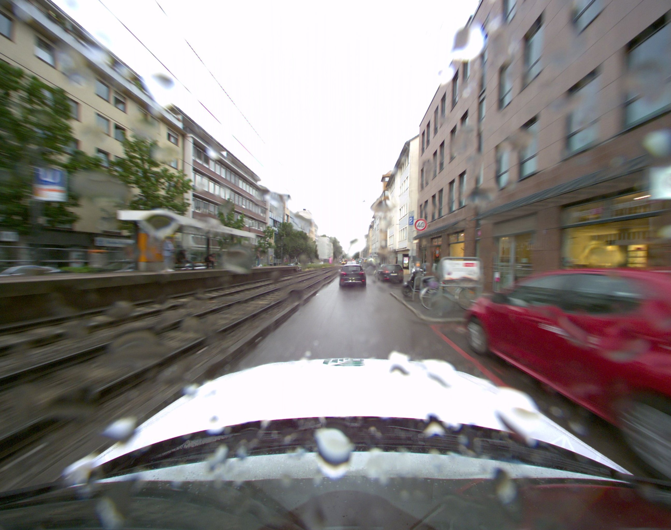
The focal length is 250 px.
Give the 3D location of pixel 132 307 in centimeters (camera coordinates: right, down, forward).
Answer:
(-699, 145, 846)

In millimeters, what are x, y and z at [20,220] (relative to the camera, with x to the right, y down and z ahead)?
(-16249, -2154, 12750)

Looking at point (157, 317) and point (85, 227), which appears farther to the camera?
point (85, 227)

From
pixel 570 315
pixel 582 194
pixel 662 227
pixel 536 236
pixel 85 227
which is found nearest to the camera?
pixel 570 315

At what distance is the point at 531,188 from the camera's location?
28.7 ft

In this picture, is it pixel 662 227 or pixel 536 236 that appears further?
pixel 536 236

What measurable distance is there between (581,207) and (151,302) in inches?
603

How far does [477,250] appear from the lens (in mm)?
12934

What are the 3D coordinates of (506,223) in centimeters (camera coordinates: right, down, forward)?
(674, -158, 1018)

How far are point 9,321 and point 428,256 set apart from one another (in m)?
21.2

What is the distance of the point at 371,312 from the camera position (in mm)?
7779

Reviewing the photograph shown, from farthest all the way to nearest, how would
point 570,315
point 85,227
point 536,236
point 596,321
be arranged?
1. point 85,227
2. point 536,236
3. point 570,315
4. point 596,321

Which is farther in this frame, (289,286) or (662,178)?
(289,286)

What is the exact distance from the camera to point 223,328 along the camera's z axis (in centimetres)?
641

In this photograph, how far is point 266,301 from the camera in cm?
1026

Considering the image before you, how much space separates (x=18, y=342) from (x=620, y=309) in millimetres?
9513

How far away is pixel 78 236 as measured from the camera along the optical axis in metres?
18.9

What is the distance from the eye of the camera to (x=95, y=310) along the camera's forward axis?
8315 mm

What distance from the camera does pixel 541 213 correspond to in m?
8.17

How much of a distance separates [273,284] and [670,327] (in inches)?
689

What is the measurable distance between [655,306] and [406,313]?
5818mm

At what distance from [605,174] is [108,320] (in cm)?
1294

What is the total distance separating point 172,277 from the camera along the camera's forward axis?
37.4 ft
